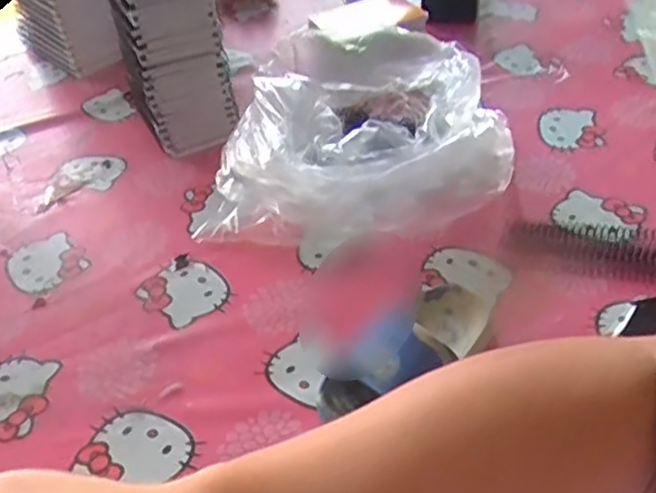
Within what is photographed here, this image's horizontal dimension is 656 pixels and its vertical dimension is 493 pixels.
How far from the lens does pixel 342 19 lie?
3.346ft

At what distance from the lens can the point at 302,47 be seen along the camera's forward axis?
76.6 centimetres

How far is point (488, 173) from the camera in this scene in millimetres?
710

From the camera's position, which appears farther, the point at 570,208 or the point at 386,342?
the point at 570,208

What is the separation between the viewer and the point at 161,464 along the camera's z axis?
1.692ft

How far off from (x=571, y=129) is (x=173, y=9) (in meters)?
0.46

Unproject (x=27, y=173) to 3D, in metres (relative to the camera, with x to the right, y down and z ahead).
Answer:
(-0.354, -0.086, 0.812)

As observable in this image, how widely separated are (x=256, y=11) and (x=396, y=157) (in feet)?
1.80

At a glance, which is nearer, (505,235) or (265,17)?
(505,235)

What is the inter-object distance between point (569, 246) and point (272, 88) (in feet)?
1.09

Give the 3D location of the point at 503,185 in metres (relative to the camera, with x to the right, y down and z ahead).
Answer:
(0.179, -0.062, 0.701)

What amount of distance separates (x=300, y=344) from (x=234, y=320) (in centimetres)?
7.0

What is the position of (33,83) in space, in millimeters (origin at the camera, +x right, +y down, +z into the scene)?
(-413, -228, 967)

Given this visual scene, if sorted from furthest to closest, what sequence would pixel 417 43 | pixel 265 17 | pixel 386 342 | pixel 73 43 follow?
pixel 265 17 > pixel 73 43 > pixel 417 43 > pixel 386 342

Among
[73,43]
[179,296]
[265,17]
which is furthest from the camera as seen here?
[265,17]

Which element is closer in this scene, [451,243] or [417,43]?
[451,243]

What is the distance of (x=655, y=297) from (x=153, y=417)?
0.43m

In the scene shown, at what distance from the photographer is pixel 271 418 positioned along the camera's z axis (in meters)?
0.54

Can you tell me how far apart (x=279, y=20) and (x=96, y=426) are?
2.483 ft

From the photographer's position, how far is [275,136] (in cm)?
66.6

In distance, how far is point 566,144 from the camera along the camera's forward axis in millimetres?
787

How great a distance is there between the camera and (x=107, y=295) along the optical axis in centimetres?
65.5

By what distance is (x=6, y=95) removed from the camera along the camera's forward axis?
94.2 centimetres
